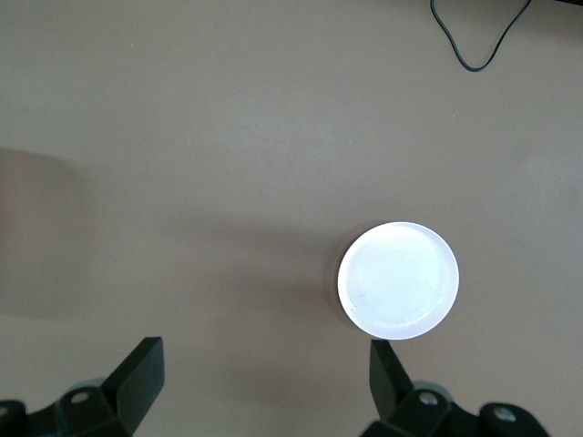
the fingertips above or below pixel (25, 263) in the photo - Below.
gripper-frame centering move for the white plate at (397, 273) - 6.9 inches to the right; 2.7 inches down.
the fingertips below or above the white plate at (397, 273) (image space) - Below.
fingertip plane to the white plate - 14.8 inches.
